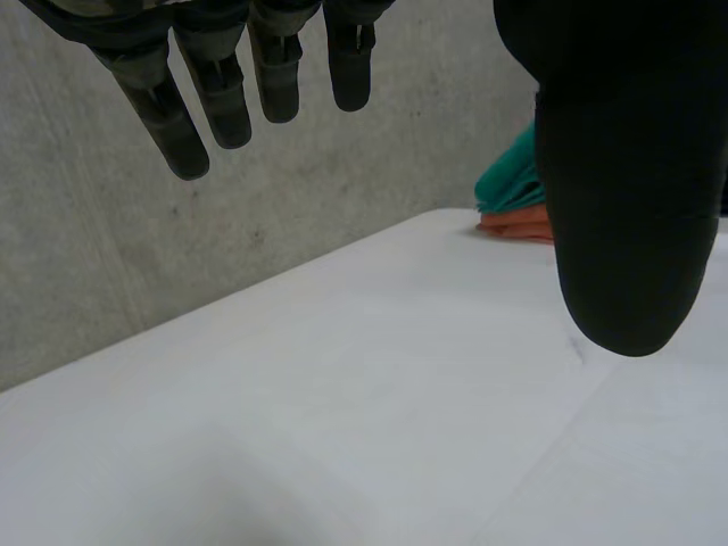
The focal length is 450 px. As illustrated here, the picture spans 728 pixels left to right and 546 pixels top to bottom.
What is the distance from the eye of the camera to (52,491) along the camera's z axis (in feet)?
1.126

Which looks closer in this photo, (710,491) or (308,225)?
(710,491)

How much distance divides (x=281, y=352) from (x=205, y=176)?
32.3 cm

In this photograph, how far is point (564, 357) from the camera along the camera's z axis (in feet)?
1.262

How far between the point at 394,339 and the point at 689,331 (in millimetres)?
266

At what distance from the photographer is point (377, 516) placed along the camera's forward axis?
0.268 metres

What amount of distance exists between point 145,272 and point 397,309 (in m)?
0.364

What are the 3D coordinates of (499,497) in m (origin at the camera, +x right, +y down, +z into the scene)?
(0.081, 0.132, 0.265)

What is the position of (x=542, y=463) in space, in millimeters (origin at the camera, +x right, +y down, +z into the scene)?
(113, 119, 284)

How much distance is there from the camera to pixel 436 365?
40.8 cm

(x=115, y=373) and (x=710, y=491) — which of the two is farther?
(x=115, y=373)

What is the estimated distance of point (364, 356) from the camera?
0.446 metres

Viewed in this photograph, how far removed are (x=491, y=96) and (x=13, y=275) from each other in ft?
3.366

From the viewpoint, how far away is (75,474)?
358 millimetres

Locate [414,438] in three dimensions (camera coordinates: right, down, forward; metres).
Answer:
(0.036, 0.118, 0.326)

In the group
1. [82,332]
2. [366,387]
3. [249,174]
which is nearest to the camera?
[366,387]

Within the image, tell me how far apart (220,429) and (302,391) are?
0.250 ft

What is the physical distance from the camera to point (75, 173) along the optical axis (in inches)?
21.82

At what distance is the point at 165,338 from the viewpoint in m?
0.594

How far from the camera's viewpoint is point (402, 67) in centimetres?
88.9

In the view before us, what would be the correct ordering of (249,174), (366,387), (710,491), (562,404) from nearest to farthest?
(710,491) → (562,404) → (366,387) → (249,174)

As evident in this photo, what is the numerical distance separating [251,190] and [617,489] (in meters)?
0.621

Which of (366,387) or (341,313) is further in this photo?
(341,313)
